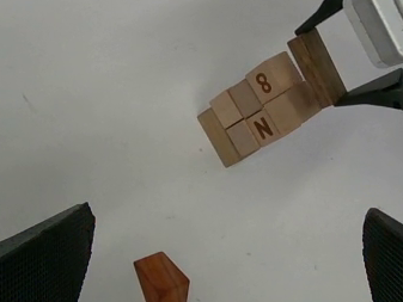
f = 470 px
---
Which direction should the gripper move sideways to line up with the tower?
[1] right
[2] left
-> [1] right
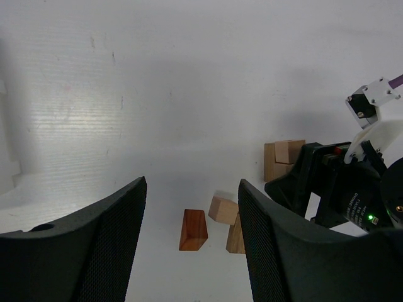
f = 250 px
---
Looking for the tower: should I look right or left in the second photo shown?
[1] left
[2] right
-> [2] right
